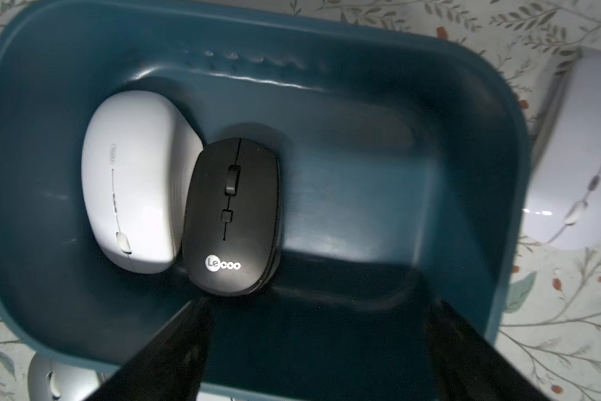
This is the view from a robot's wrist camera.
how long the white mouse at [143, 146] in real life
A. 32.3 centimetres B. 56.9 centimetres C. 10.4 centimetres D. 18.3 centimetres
C
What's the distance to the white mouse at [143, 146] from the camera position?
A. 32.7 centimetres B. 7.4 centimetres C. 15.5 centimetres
C
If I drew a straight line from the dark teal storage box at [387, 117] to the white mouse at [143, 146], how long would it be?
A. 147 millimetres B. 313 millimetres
A
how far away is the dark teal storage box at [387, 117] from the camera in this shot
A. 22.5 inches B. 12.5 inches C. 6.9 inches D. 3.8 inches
C
